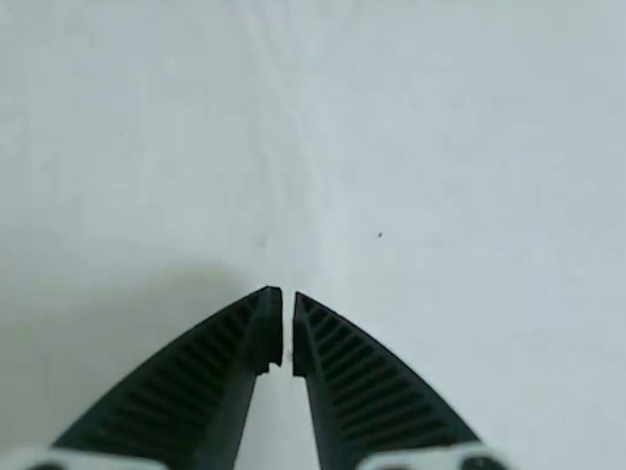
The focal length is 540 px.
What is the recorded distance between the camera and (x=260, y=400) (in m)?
0.138

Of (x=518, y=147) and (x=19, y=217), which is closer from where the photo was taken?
(x=19, y=217)

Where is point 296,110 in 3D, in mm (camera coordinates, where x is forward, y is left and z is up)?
(147, 5, 34)

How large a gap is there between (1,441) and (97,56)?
0.318 feet

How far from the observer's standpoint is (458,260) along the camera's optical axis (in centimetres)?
15.2

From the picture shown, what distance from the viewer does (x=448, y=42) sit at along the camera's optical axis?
0.519 ft

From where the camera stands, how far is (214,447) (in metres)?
0.089

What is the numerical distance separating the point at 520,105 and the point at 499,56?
0.016 metres

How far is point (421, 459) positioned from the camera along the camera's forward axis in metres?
0.078

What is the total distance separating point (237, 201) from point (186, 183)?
0.014 m

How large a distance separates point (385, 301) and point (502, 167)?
0.053 m

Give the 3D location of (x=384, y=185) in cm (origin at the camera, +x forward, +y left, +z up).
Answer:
(15.0, -2.0, 1.4)

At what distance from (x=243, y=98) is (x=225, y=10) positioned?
0.025m

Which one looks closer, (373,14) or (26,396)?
(26,396)

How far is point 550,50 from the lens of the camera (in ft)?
0.539

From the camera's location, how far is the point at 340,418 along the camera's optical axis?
90 mm

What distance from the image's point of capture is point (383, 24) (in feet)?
0.508

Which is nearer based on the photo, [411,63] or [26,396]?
[26,396]

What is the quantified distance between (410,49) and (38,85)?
0.101 meters

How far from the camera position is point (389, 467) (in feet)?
0.251

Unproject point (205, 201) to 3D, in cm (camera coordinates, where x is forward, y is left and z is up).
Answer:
(14.0, 2.8, 0.9)
